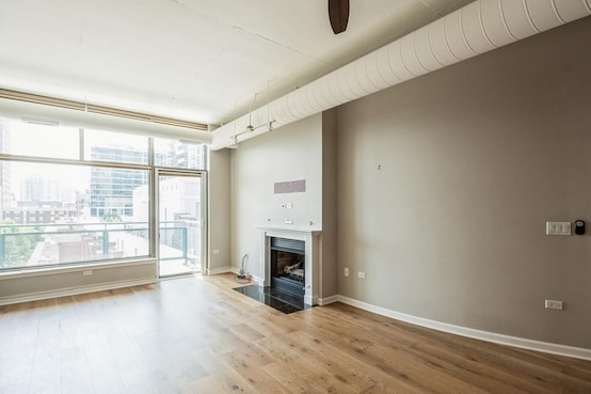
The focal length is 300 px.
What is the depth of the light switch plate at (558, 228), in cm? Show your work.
Edges: (545, 228), (571, 228)
Physical span ≈ 24.3 cm
Apparent span = 571 - 545 = 26 px
Distance from the camera = focal length * physical span / apparent span = 300 * 24.3 / 26 = 280.4 cm
